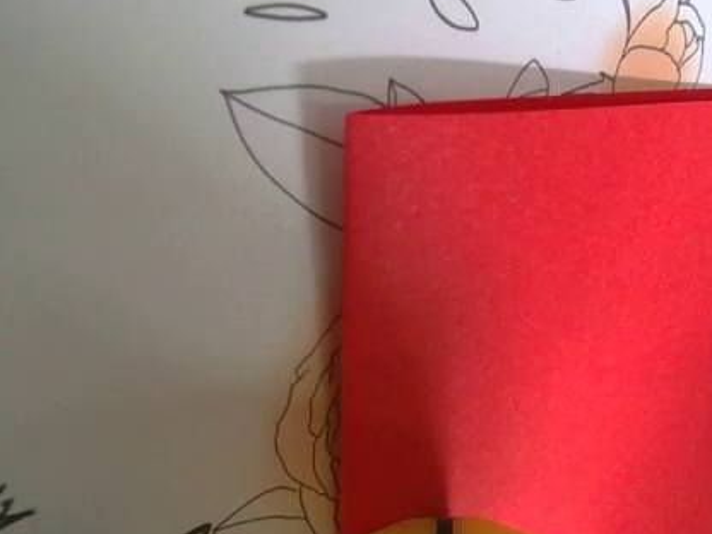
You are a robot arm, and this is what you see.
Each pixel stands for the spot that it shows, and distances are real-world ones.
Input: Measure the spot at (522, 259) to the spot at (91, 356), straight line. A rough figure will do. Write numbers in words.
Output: five centimetres
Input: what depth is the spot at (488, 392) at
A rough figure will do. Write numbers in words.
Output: nine centimetres
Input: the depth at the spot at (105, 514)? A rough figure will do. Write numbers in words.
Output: seven centimetres
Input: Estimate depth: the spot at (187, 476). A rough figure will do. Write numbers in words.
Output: seven centimetres
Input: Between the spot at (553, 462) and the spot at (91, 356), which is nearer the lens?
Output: the spot at (91, 356)
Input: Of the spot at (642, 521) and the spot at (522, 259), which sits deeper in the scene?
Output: the spot at (642, 521)
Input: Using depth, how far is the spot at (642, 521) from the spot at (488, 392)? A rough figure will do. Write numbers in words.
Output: five centimetres
